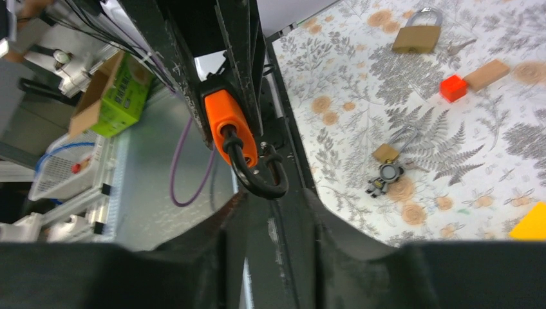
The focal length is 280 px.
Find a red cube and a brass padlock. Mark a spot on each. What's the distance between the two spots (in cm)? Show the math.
Red cube: pixel (452, 87), depth ≈ 39.2 cm
Brass padlock: pixel (414, 37), depth ≈ 47.3 cm
Offset across the image ≈ 10.7 cm
Depth offset = 47.3 - 39.2 = 8.1 cm
Distance = √(offset across the image² + depth offset²) = √(10.7² + 8.1²) = 13.4 cm
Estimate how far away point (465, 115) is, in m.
0.391
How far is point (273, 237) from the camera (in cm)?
44.2
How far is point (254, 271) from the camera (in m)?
0.431
